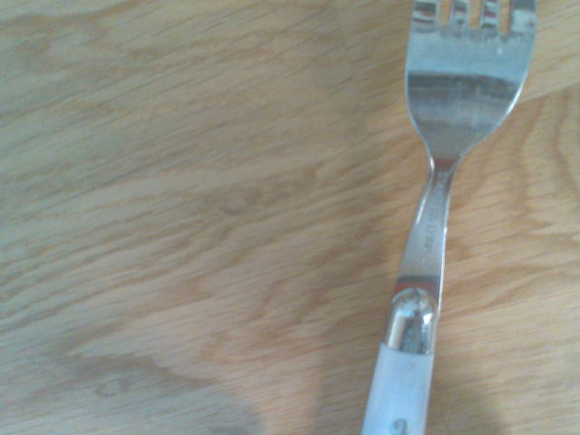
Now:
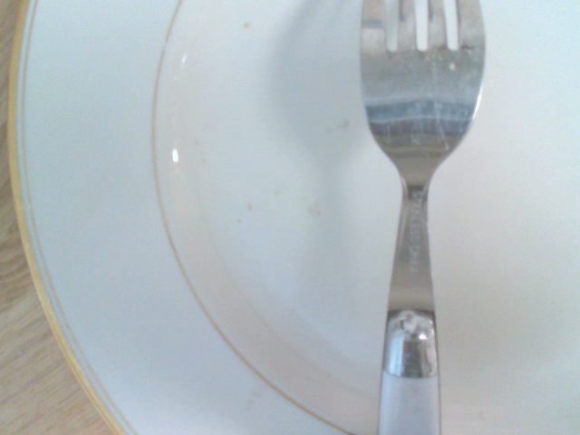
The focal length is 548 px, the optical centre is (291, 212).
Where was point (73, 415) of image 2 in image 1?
out of view
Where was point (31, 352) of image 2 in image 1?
out of view
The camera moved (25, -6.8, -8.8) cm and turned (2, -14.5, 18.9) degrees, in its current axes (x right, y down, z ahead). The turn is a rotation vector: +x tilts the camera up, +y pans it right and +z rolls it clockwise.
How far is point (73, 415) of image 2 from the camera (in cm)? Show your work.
Same point in image 1: out of view, so can't triangulate
Estimated depth ≈ 19.6 cm
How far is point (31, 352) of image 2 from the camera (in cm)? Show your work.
Same point in image 1: out of view, so can't triangulate
Estimated depth ≈ 19.8 cm
